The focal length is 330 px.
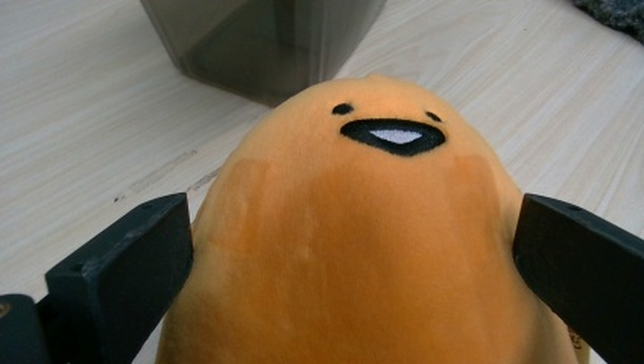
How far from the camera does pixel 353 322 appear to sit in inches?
3.35

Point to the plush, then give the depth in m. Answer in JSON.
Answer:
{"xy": [357, 251], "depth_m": 0.091}

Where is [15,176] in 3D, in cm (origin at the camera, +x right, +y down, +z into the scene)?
(-19.1, -0.3, 20.4)

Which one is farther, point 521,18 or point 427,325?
point 521,18

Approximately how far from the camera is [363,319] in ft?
0.28

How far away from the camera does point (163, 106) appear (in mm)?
241

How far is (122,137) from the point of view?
22.4 centimetres

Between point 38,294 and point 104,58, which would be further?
point 104,58

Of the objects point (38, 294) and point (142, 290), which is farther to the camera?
point (38, 294)

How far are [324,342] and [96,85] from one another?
0.885ft

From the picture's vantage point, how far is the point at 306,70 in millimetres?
219

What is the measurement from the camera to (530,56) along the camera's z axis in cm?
28.5

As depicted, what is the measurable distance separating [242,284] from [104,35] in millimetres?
309

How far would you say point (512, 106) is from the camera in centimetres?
24.8

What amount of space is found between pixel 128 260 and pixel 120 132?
200 mm

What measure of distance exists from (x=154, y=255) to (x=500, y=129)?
23.8cm

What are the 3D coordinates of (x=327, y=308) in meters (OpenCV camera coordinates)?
(0.001, 0.033, 0.087)

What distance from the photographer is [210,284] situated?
0.300 ft
